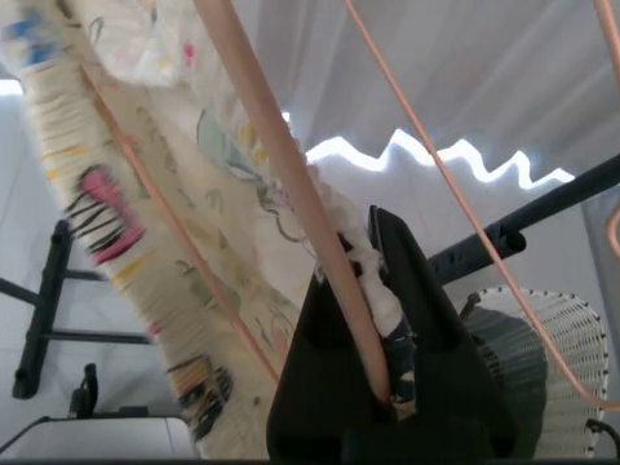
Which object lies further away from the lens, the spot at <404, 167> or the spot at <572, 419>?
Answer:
The spot at <404, 167>
